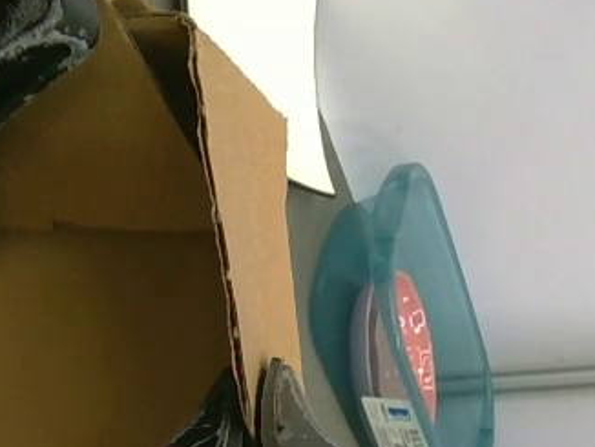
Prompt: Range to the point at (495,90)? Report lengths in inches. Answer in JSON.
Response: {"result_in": 27.6}

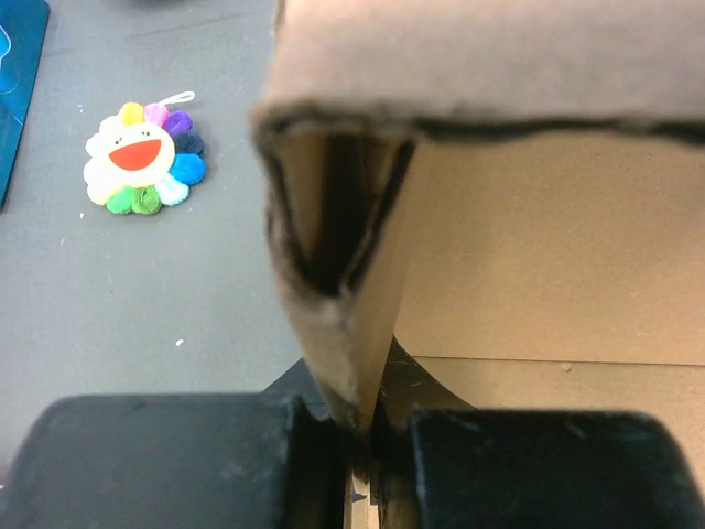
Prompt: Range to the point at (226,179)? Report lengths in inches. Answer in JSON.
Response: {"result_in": 10.1}

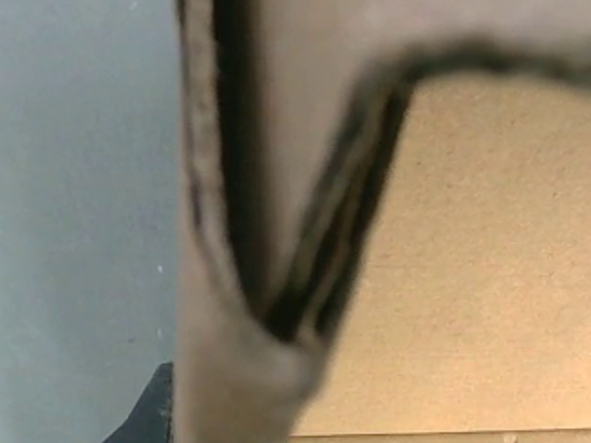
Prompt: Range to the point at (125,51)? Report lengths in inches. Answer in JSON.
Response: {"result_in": 8.3}

